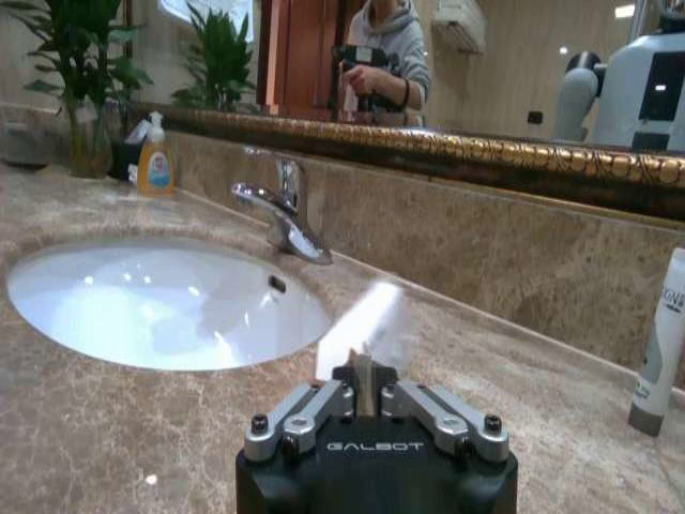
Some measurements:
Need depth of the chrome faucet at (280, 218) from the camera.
Approx. 56.5 centimeters
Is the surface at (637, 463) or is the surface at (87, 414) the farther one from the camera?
The surface at (637, 463)
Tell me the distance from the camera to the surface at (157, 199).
Approx. 84.6 centimeters
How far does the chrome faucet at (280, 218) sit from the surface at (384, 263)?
Approx. 18.0 centimeters
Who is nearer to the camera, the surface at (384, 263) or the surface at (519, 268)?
The surface at (519, 268)
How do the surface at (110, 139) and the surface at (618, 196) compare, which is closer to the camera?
The surface at (618, 196)
